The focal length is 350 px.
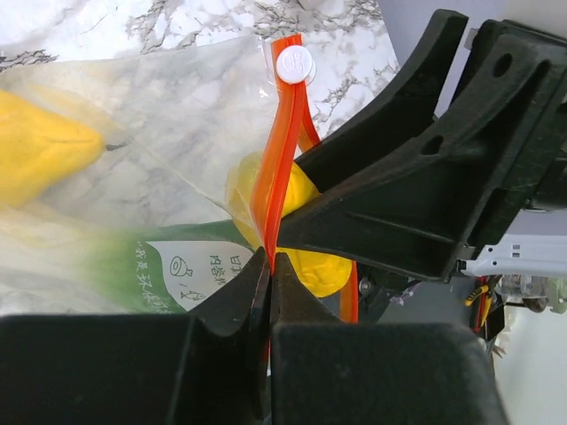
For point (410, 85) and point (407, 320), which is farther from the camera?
point (407, 320)

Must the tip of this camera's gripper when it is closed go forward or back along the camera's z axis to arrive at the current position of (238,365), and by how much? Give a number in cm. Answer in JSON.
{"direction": "back", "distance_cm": 9.5}

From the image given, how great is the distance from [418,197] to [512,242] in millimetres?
379

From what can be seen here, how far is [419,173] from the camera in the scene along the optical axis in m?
0.14

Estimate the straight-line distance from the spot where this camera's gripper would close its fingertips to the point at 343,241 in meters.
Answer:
0.04

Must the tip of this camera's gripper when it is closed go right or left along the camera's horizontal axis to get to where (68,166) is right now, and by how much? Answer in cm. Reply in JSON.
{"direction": "left", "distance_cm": 17.8}

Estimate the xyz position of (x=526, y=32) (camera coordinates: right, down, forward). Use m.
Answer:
(0.087, -0.067, 0.124)

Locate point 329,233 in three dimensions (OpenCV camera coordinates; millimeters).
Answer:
(20, 8, 162)

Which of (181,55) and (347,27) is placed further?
(347,27)

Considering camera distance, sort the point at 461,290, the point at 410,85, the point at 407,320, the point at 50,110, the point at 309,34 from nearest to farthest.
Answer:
the point at 410,85
the point at 50,110
the point at 309,34
the point at 407,320
the point at 461,290

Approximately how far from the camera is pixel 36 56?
0.29m

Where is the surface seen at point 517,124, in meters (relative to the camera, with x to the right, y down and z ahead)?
(0.077, -0.031, 0.114)

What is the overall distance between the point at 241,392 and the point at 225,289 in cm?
3.8

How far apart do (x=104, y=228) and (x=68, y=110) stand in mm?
109

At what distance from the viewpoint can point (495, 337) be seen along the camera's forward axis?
0.93 m

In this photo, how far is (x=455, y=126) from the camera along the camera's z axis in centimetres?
12.3

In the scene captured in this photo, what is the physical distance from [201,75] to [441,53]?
0.29m

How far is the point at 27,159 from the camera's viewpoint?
261 millimetres

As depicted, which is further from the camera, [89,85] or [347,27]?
[347,27]

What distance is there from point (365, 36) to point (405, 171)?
560 mm

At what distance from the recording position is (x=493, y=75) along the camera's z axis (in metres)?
0.11

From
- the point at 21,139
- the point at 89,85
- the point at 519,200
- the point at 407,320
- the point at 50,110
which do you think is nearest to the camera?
the point at 519,200

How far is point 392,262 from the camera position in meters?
0.17

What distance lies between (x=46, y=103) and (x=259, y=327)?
320 mm

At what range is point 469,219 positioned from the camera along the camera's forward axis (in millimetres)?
138

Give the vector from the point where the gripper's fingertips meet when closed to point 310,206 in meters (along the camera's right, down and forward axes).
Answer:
(0.017, -0.023, 0.007)

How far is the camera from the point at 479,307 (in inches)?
33.22
